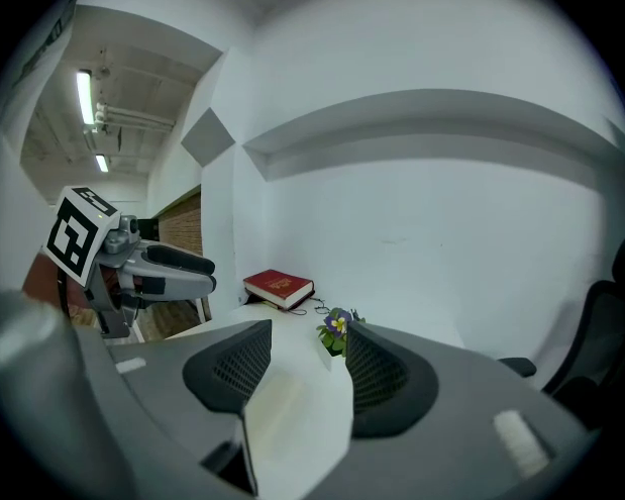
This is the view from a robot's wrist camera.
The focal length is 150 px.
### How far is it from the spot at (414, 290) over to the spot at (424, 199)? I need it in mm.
292 mm

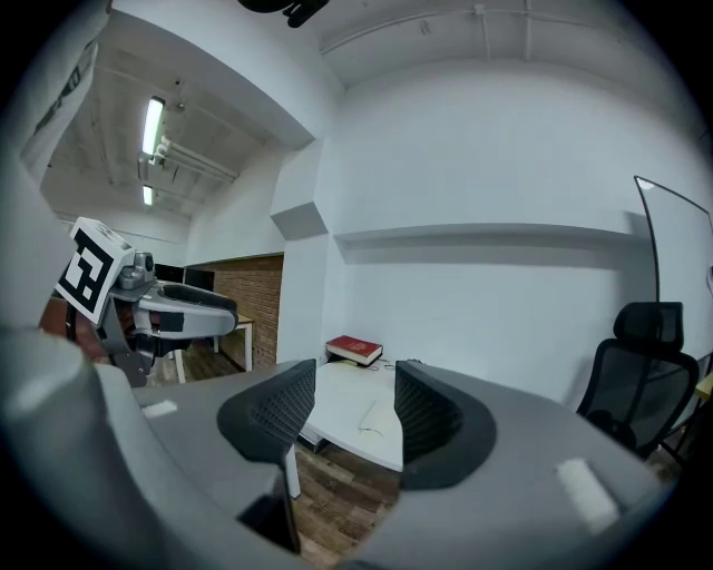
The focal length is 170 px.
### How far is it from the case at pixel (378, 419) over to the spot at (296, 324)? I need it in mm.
713 mm

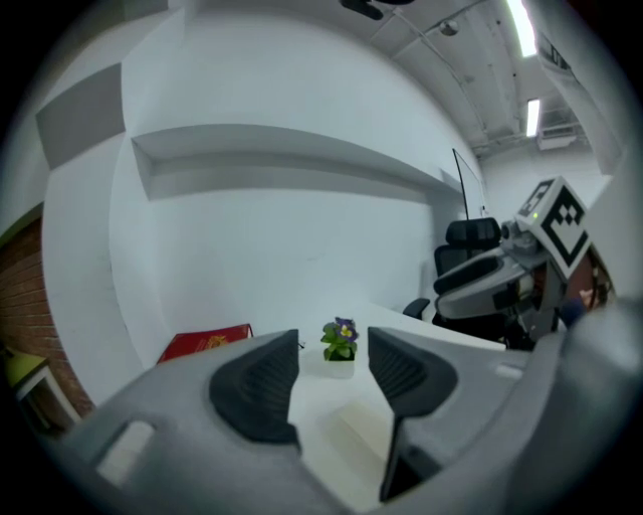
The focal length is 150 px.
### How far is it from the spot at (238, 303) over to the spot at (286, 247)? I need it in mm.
252 mm

